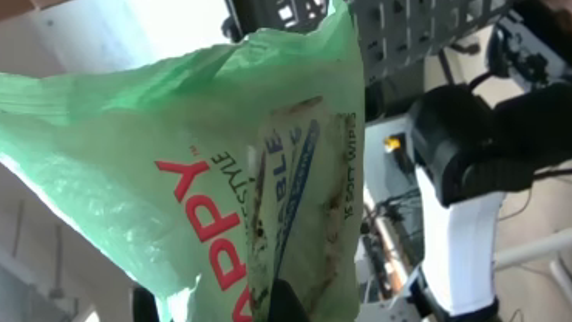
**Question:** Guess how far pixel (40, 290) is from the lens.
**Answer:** 3.062 m.

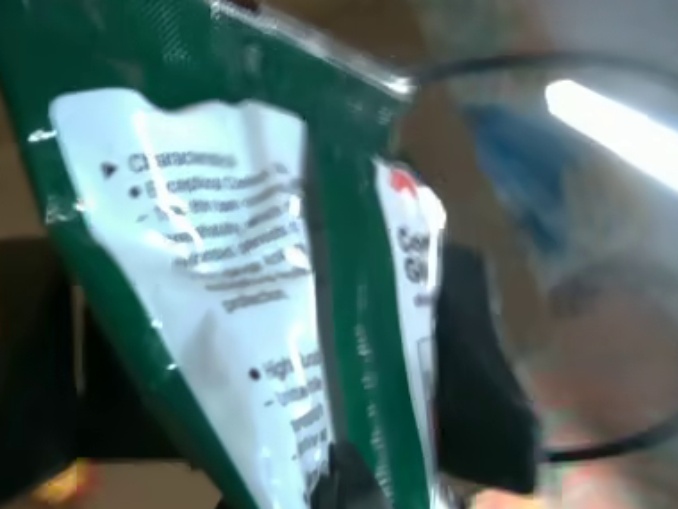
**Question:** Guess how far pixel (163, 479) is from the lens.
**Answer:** 0.870 m.

